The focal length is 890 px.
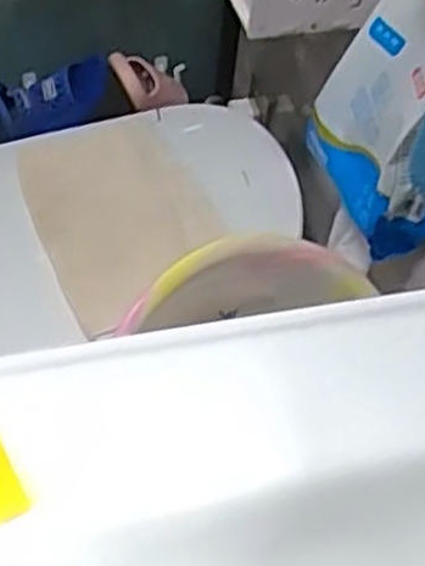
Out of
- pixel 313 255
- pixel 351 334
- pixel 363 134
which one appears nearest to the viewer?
pixel 351 334

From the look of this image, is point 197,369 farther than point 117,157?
No

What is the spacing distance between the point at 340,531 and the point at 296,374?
3.66 inches

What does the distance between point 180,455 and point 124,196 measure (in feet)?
2.18

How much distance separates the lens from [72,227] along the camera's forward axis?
1.13m

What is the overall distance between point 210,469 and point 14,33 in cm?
130.6

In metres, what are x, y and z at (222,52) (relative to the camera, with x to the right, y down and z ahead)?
(0.016, -0.371, 1.415)

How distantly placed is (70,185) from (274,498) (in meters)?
0.72

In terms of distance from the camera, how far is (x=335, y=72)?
0.89 metres

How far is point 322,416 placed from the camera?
0.56m

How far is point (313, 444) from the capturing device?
1.793 feet

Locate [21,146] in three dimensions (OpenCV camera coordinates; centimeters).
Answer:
(-27.2, -19.3, 125.2)

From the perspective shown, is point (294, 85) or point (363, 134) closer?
point (363, 134)

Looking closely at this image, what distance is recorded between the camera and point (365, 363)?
1.879 feet

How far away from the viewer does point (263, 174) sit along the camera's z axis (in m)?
1.14

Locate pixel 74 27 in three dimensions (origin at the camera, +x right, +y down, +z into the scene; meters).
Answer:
(-0.260, -0.482, 1.644)

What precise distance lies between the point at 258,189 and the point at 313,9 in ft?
0.97

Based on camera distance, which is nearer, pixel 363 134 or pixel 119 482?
pixel 119 482

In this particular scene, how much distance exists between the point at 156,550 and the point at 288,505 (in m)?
0.08

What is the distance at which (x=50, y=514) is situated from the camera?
0.50 meters

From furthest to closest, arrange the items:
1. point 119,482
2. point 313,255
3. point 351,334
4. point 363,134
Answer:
1. point 313,255
2. point 363,134
3. point 351,334
4. point 119,482

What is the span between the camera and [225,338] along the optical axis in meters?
0.57

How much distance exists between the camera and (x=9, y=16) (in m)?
1.59
